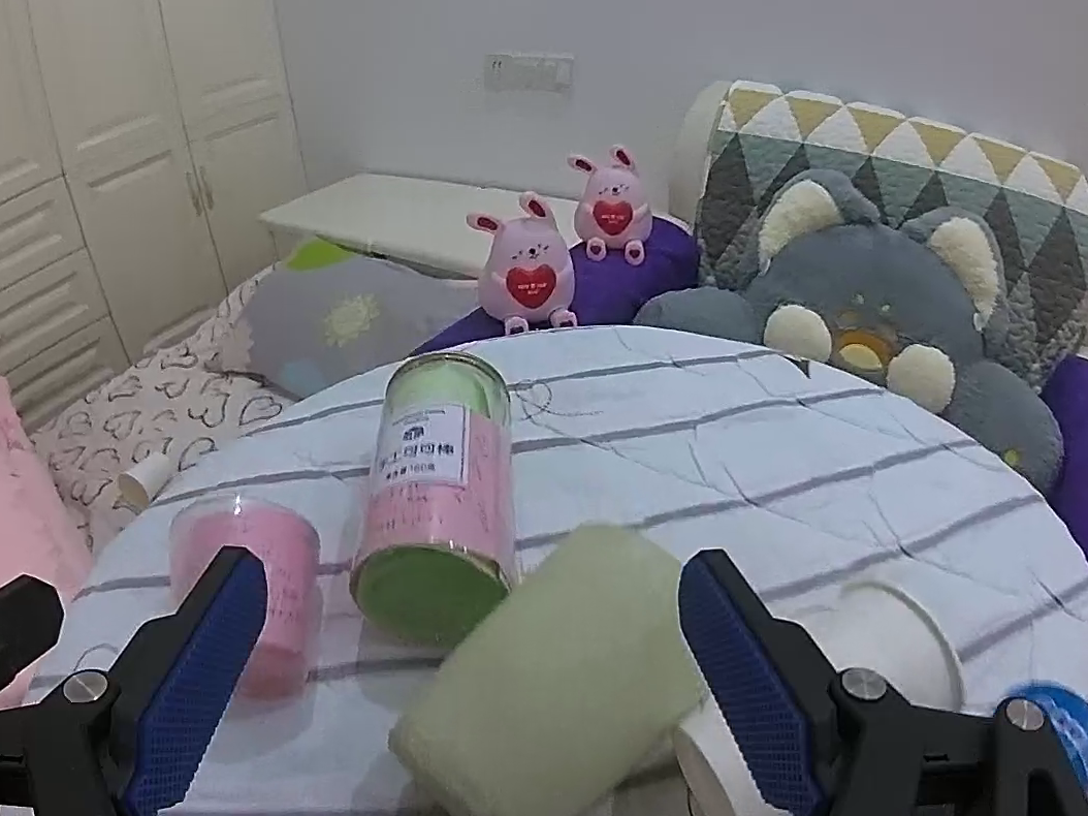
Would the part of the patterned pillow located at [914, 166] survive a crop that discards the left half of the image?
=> yes
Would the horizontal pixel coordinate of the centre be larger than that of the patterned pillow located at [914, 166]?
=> no
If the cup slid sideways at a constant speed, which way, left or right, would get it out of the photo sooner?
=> left
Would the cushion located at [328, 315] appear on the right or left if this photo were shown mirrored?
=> right
